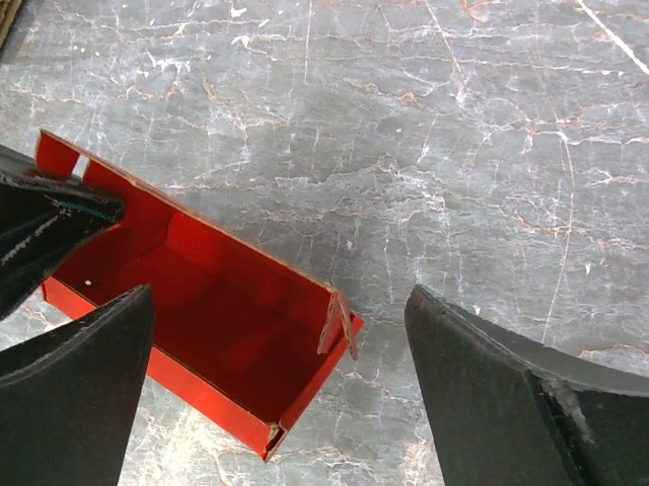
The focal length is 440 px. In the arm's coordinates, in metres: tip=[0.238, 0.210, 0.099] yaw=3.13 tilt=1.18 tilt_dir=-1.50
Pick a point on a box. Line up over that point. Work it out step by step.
Box: pixel (258, 328)
Where the gripper would land: (312, 321)
Offset right in the image: about -0.028 m
Offset up in the image: about -0.004 m
Image right, in the arm's axes = (cos(yaw), sin(yaw)) = (cos(3.13), sin(3.13)) = (-1.000, 0.012)
Image up, in the arm's axes = (-sin(yaw), cos(yaw)) = (-0.012, -1.000)
Move = offset right * image right + offset up * image up = -0.028 * (-1.000, 0.012) + (-0.004) * (-0.012, -1.000) = (0.028, 0.004) m
New position = tip + move = (0.238, 0.210) + (0.028, 0.004) = (0.266, 0.214) m
Distance to move = sqrt(0.028^2 + 0.004^2) = 0.028 m
Lined up to begin with (within 0.02 m)? 0.028 >= 0.02, so no
